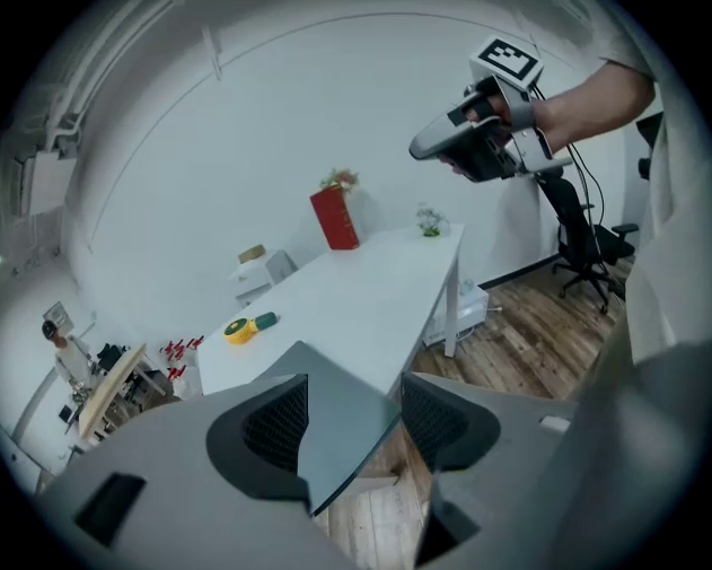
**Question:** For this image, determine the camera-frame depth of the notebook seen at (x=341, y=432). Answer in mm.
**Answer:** about 156 millimeters

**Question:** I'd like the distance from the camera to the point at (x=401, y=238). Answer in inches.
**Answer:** about 26.2 inches

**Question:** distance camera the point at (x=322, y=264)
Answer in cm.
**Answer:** about 69.9 centimeters

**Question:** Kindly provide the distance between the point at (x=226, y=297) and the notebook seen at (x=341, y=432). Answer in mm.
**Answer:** about 1435 millimeters

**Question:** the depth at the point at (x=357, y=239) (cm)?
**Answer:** about 74.1 centimeters

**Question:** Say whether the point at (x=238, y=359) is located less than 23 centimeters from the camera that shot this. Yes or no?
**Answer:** no

